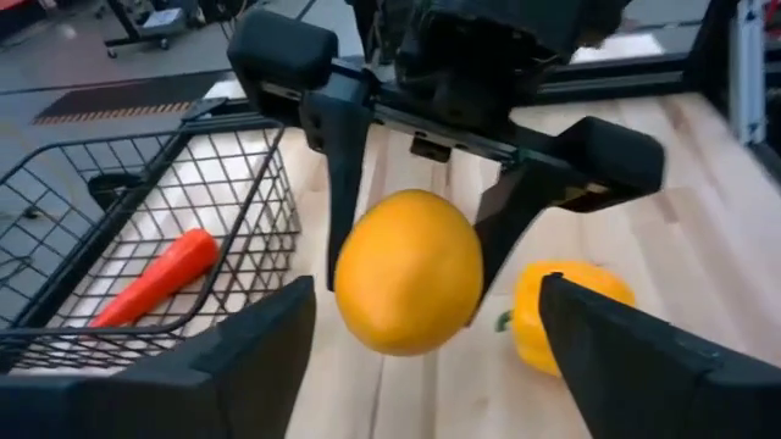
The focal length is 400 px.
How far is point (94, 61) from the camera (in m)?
3.66
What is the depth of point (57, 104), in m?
3.13
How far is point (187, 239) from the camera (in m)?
0.40
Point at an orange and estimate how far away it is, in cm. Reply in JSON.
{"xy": [408, 282], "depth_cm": 12.7}
